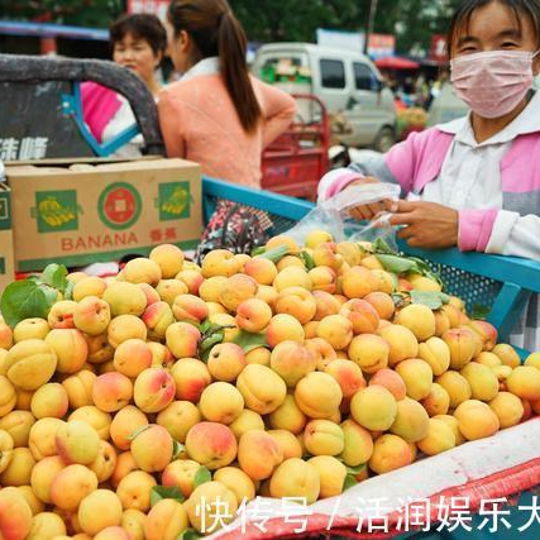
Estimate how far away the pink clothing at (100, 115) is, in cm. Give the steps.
Endpoints: (98, 83), (98, 142)
Actual size ≈ 32.3 cm
Size in pixels = 142 − 83 = 59 px
Focal length ≈ 630 px
Distance from the camera = focal length × actual size / size in pixels = 630 × 32.3 / 59 = 344.9 cm
